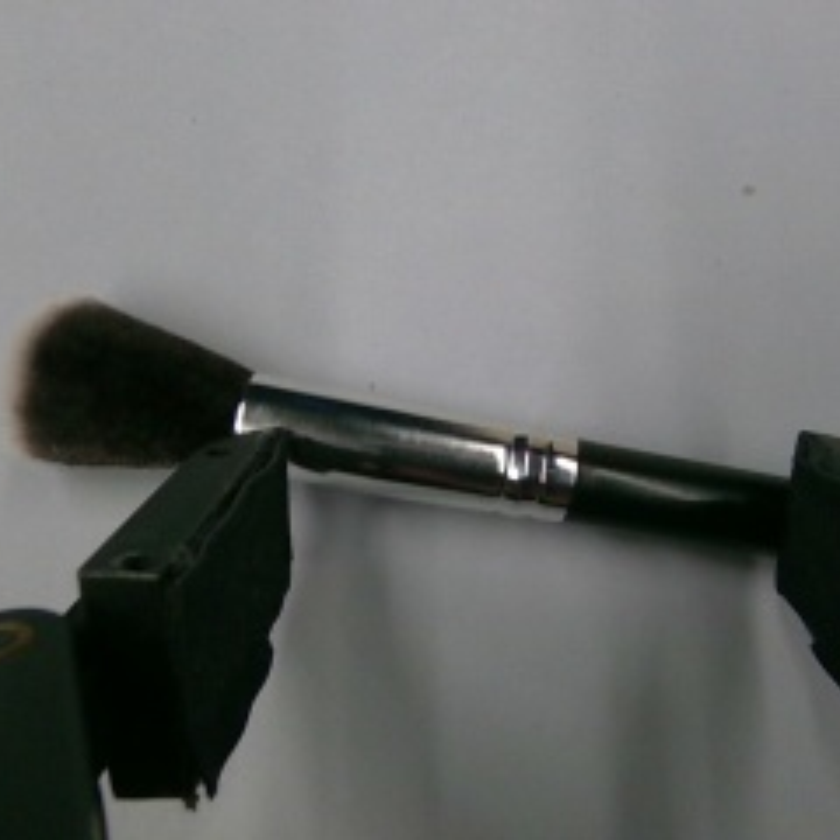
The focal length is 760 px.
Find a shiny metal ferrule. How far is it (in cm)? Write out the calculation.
Pixel: (372, 446)
Endpoints: (236, 418), (572, 487)
Apparent span = √((572 - 236)² + (487 - 418)²) = 343 px
Physical span ≈ 4.3 cm
Distance from the camera = focal length · physical span / apparent span = 760 · 4.3 / 343 = 9.5 cm
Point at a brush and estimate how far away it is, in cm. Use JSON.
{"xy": [134, 393], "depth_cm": 10.0}
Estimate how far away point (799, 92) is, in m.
0.13
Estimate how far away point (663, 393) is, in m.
0.12
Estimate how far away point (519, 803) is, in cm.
10.9
